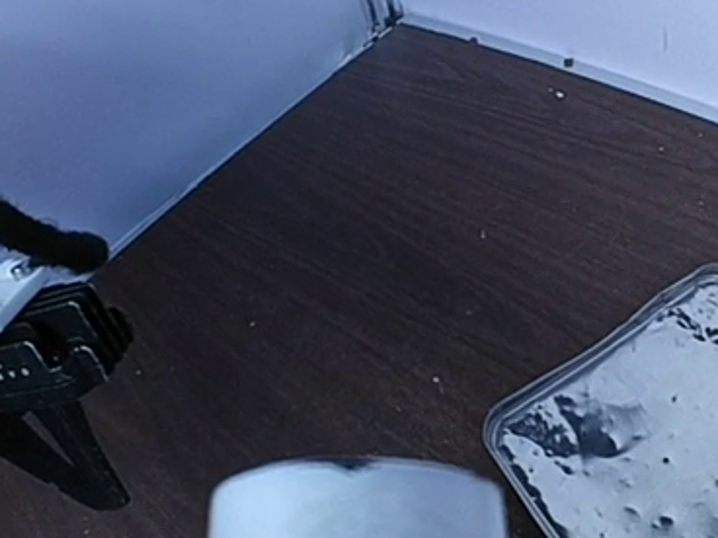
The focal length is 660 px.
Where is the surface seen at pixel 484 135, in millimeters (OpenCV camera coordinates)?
(97, -102, 497)

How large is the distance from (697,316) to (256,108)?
0.433 metres

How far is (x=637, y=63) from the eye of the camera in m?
0.502

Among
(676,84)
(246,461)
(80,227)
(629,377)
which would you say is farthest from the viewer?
(80,227)

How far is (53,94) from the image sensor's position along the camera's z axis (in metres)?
0.461

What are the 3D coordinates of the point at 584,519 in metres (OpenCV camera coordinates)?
(0.111, 0.126, 0.301)

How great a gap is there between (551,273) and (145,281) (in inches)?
11.49

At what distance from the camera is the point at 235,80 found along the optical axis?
1.909 ft

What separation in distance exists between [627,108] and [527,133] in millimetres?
86

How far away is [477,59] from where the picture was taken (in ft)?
1.849

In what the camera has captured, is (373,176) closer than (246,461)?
No

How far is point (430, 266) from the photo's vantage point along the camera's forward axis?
430mm

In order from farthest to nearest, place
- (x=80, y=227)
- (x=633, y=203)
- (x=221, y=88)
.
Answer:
(x=221, y=88) > (x=80, y=227) > (x=633, y=203)

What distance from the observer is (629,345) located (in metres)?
0.354

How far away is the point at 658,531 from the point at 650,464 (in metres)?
0.037

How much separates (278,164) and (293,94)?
137 mm

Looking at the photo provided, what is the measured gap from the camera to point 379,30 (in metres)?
0.665

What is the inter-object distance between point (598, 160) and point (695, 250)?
0.104 metres

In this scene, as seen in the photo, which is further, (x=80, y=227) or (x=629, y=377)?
(x=80, y=227)

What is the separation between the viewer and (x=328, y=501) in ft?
0.253

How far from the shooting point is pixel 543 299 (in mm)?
392

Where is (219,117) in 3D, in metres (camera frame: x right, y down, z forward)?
(-0.128, -0.137, 0.586)

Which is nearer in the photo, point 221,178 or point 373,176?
point 373,176
